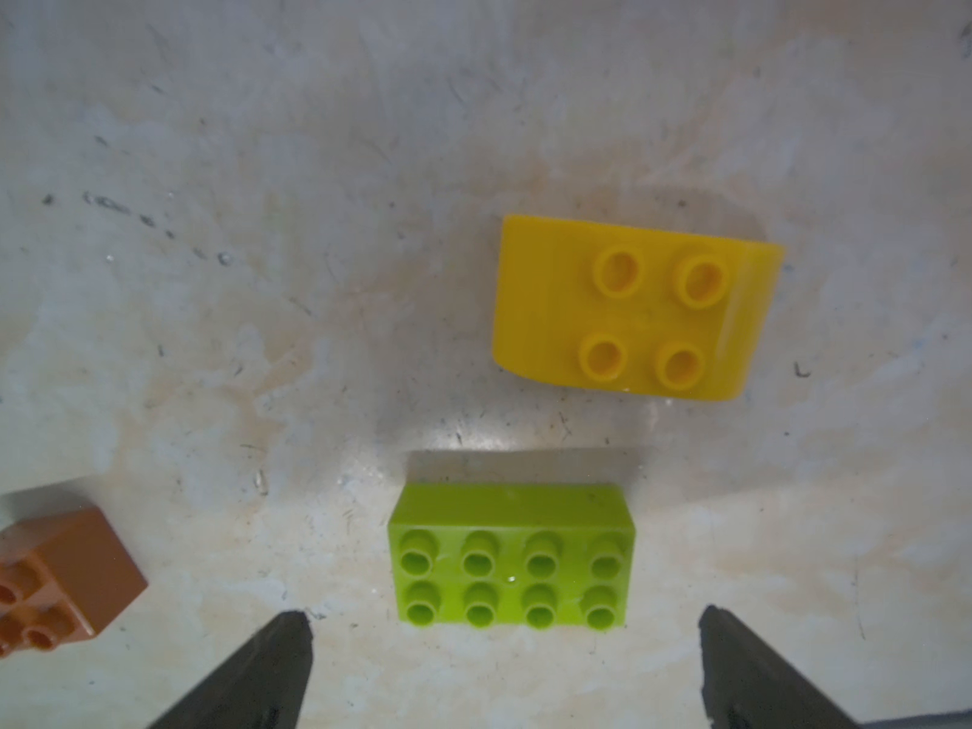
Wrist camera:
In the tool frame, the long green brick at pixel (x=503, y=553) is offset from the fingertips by 0 centimetres to the left, 1 centimetre up and 1 centimetre forward.
